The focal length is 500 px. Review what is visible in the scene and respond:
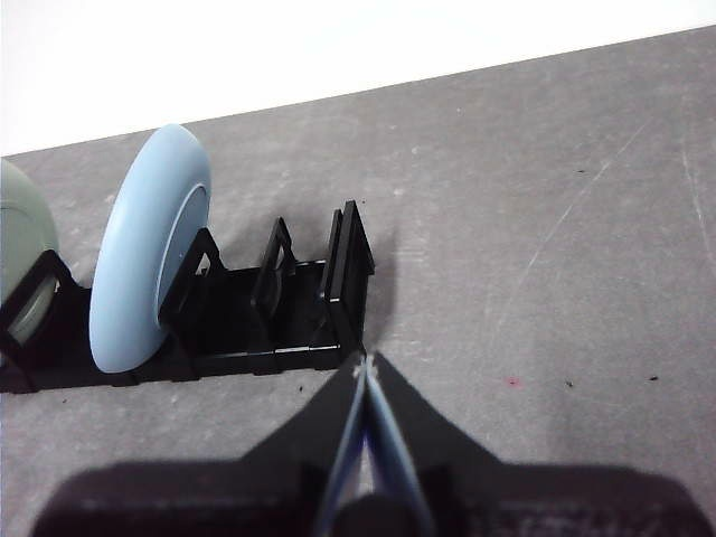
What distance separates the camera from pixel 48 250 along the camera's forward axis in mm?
480

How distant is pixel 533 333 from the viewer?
1.252 ft

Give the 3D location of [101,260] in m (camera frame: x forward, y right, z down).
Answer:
(0.307, -0.161, -0.004)

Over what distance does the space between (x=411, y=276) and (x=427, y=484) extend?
392 mm

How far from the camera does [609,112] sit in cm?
57.4

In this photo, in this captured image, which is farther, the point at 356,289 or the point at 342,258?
the point at 356,289

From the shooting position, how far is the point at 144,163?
322 millimetres

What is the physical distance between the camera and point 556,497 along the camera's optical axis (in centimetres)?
5.3

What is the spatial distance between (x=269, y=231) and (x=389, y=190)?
14.2 cm

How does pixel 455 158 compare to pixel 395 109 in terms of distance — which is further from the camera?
pixel 395 109

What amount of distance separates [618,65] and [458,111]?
21.0 centimetres

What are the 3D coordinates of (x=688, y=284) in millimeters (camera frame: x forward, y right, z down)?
(382, 242, 13)

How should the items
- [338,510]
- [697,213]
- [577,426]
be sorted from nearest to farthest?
[338,510]
[577,426]
[697,213]

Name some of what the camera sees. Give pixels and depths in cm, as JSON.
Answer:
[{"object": "blue plate", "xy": [147, 261], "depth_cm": 32.9}]

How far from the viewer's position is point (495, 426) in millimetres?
336

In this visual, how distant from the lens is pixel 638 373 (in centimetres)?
34.0

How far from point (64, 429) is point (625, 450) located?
421 millimetres

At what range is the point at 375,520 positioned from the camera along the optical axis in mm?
108
